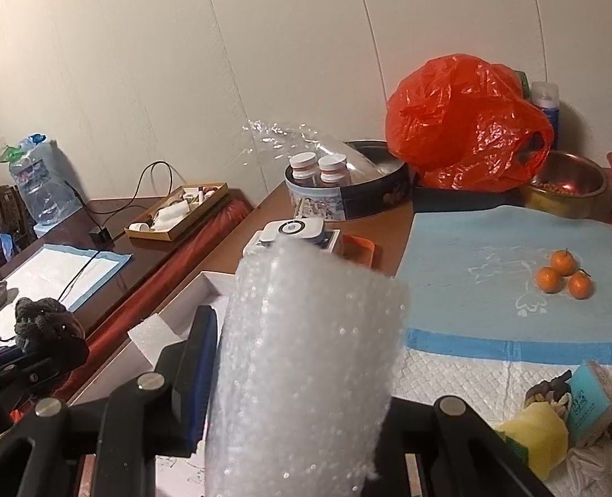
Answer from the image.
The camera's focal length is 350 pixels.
What's the depth of the spot at pixel 183,87 in this frame?
A: 35.6 inches B: 52.3 inches
A: 35.6 inches
Measure the spot at pixel 183,87 to the spot at pixel 35,114, straight line.
A: 20.9 inches B: 43.2 inches
B: 43.2 inches
If you measured straight from the spot at pixel 368,247 to the spot at pixel 476,352 with a ruler, what would you get?
A: 33.2 inches B: 17.9 inches C: 9.6 inches D: 61.8 inches
C: 9.6 inches
